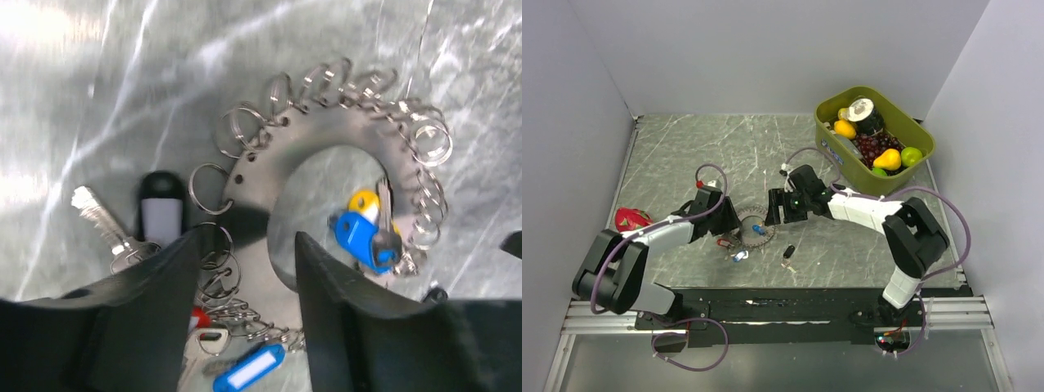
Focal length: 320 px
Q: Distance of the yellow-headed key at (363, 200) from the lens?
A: 185 mm
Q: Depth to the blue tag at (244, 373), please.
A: 185 mm
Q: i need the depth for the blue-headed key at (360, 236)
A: 177 mm
